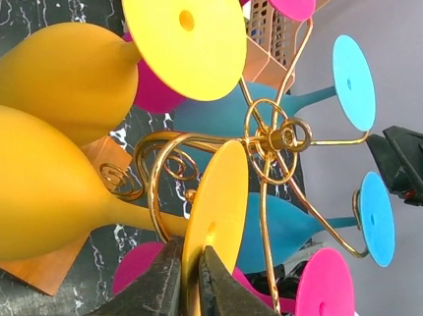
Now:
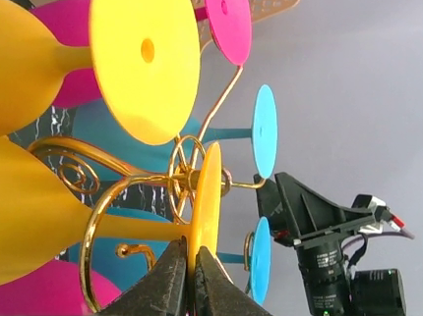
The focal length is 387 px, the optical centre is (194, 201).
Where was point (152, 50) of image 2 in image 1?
[192, 19]
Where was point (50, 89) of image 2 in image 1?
[128, 82]
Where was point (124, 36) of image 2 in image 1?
[159, 11]
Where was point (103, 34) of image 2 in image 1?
[137, 12]
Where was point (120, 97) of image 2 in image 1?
[164, 63]
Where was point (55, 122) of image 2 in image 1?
hidden
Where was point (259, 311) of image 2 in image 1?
on the gripper
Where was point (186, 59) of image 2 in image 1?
[229, 21]
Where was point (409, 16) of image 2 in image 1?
out of view
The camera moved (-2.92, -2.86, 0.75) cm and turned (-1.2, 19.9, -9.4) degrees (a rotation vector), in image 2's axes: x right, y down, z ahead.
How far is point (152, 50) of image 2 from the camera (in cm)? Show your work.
Match in image 1: (192, 19)
Lens distortion: small
Without the rotation = (192, 19) rotated by (1.2, -19.9, 9.4) degrees = (85, -10)
Parallax in x = 85 − 152 = -67 px
Pixels from centre = 85 − 194 = -109 px
Depth = (focal length × move right − pixels from centre × move ahead) ÷ parallax = (387 × (-2.92) − (-109) × 0.75) ÷ (-67) = (-1130.04 − (-81.75)) ÷ (-67) = -1048.29 ÷ (-67) = 15.6 cm
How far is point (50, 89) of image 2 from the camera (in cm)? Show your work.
Match in image 1: (128, 82)
Lens distortion: small
Without the rotation = (128, 82) rotated by (1.2, -19.9, 9.4) degrees = (-1, 35)
Parallax in y = 35 − 89 = -54 px
Pixels from centre = 35 − 201 = -166 px
Depth = (focal length × move down − pixels from centre × move ahead) ÷ parallax = (387 × (-2.86) − (-166) × 0.75) ÷ (-54) = (-1106.82 − (-124.5)) ÷ (-54) = -982.32 ÷ (-54) = 18.2 cm
